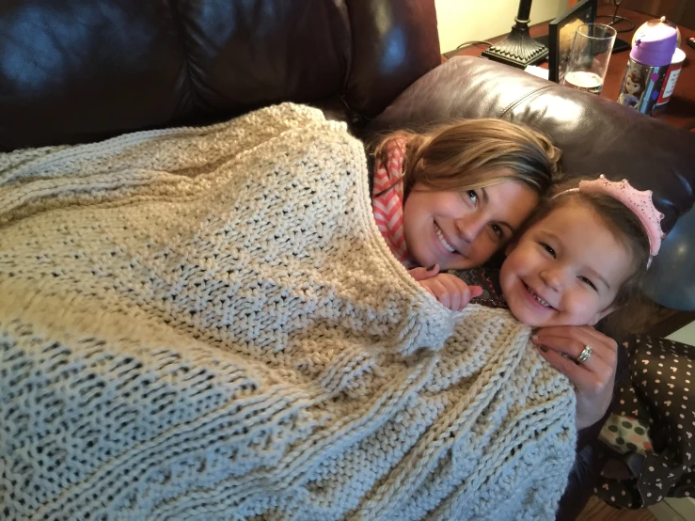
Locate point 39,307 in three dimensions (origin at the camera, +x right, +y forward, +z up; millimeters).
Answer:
(-440, 759, -66)

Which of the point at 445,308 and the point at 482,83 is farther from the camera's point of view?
the point at 482,83

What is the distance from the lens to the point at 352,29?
125 cm

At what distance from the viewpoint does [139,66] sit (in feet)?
3.37

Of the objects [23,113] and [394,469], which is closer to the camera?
[394,469]

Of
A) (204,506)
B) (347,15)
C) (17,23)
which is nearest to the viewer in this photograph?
(204,506)

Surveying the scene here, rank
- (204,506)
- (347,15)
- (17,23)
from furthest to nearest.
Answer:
(347,15) → (17,23) → (204,506)

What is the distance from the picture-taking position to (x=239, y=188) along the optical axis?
93 cm

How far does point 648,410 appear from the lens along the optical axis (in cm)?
115

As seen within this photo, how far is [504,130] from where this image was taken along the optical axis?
1085mm

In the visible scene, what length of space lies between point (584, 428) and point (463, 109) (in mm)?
734

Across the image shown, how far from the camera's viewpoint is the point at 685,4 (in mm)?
1934

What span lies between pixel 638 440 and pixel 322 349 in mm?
725

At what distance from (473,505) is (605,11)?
194 cm

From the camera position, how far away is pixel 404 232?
1086 mm

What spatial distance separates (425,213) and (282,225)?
0.99ft

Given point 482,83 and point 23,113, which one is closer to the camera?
point 23,113

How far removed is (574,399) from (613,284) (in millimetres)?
223

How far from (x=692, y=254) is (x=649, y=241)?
1.99ft

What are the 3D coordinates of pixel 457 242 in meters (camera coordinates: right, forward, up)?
(0.22, 1.05, 0.04)

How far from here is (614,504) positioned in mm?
1137

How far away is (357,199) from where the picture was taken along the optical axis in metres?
0.98

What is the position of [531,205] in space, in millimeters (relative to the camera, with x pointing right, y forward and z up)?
(376, 1085, 112)
